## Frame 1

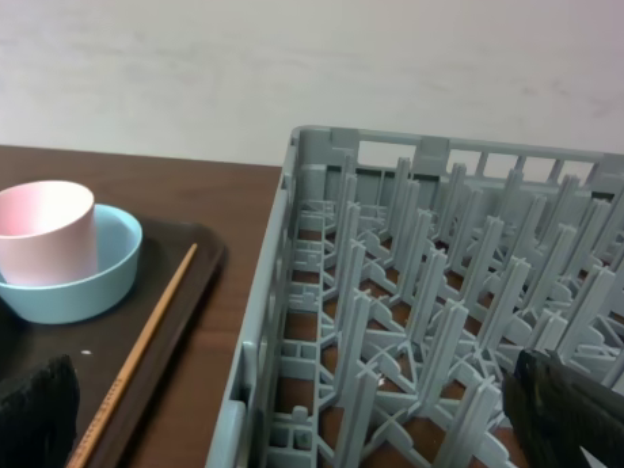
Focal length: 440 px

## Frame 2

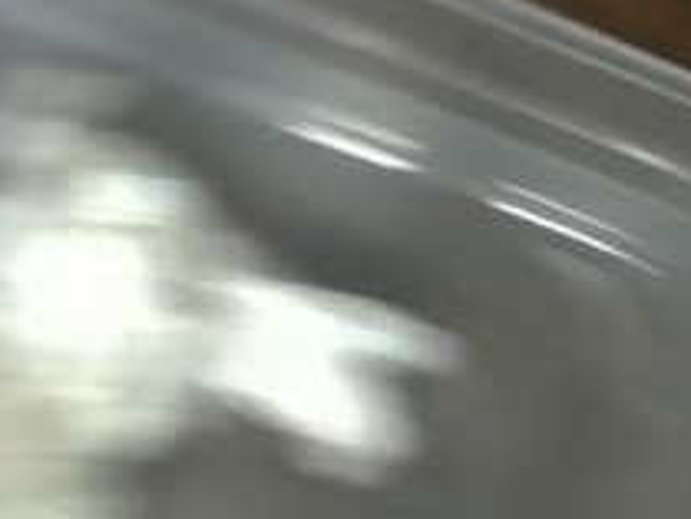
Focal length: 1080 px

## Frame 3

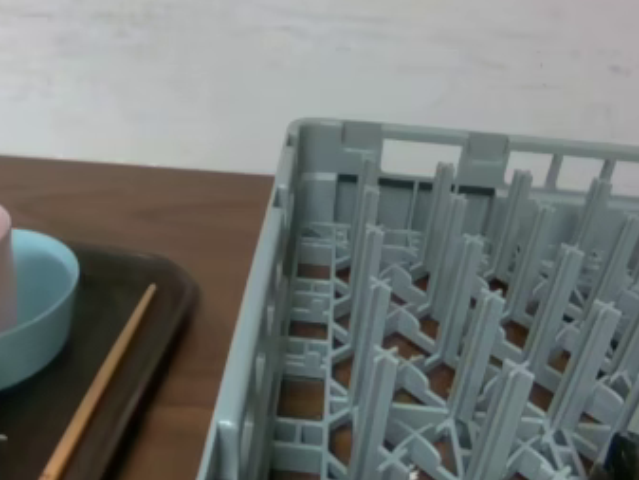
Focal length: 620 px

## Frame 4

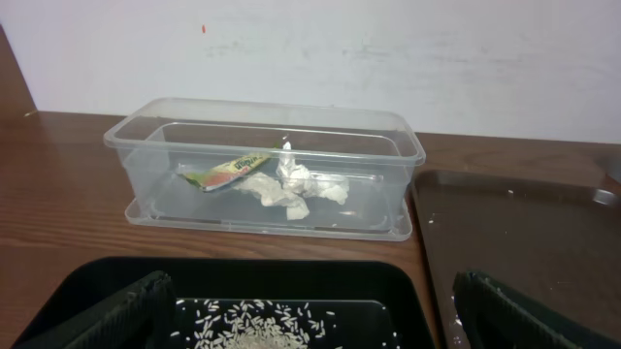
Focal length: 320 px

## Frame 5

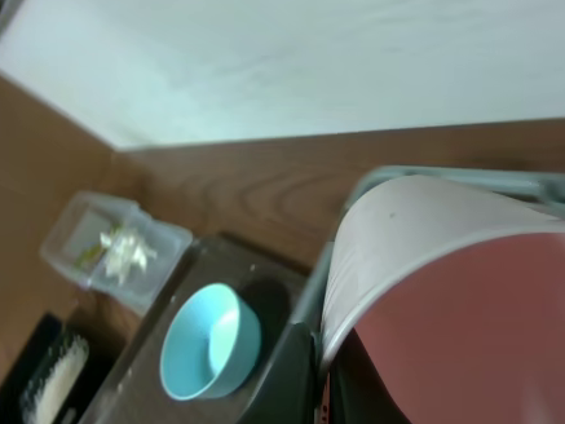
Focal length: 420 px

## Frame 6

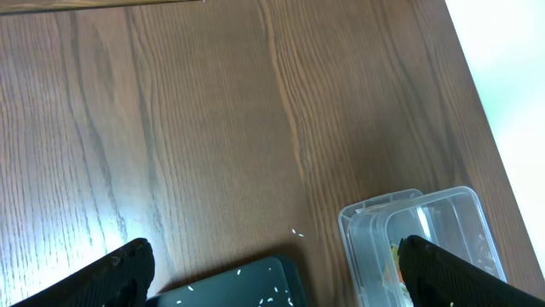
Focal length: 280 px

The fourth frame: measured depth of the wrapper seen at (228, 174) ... 31.8 centimetres.
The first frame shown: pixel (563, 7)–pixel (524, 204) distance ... 26.0 centimetres.
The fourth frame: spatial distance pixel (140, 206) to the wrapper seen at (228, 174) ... 12.7 centimetres.
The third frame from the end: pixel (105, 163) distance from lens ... 46.7 centimetres.
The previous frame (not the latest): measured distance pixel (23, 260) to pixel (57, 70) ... 53.0 centimetres.
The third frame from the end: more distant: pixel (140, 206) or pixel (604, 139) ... Pixel (604, 139).
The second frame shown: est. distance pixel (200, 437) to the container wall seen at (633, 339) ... 10.2 centimetres.
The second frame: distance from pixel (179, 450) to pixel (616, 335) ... 10.3 centimetres.
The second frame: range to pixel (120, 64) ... 26.6 centimetres.
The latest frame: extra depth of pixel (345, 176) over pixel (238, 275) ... 5.7 centimetres.
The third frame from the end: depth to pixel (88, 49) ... 56.5 centimetres.
